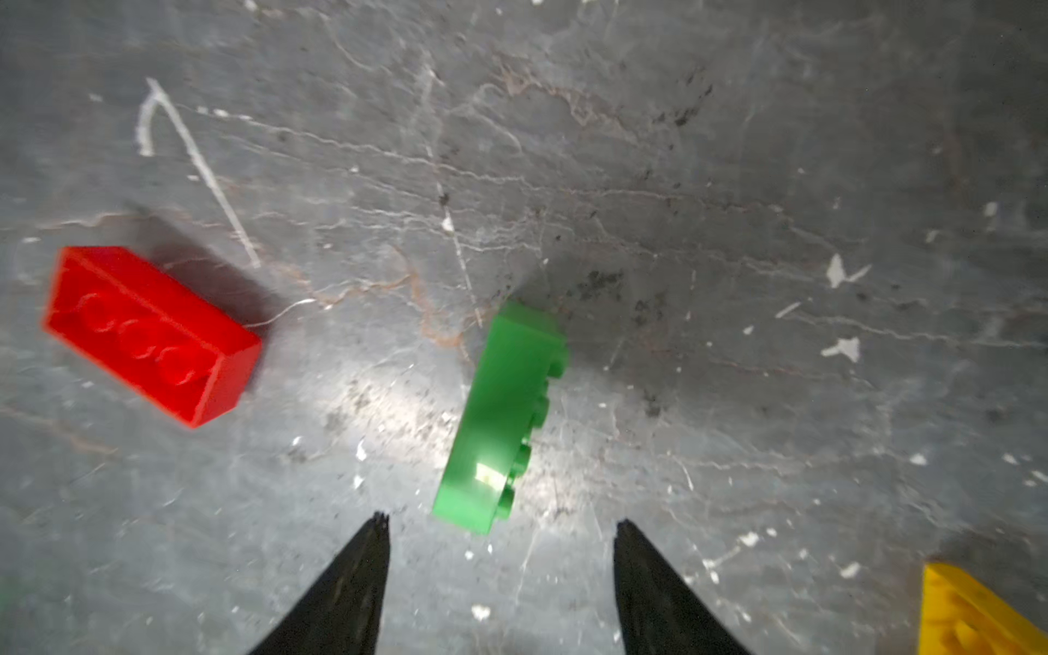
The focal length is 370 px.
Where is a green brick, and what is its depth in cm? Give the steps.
Position in the image: (505, 408)
Opposite edges: (464, 407), (533, 429)
Apparent span = √((533 − 464)² + (429 − 407)²) = 72 px
Actual span ≈ 2.1 cm
Distance from the camera = focal length × actual span ÷ apparent span = 370 × 2.1 ÷ 72 = 10.8 cm
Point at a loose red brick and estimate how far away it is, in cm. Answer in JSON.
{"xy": [150, 335], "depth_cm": 12.8}
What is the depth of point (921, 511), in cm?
12.9
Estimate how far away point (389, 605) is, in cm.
16.5
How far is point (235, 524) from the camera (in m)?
0.167
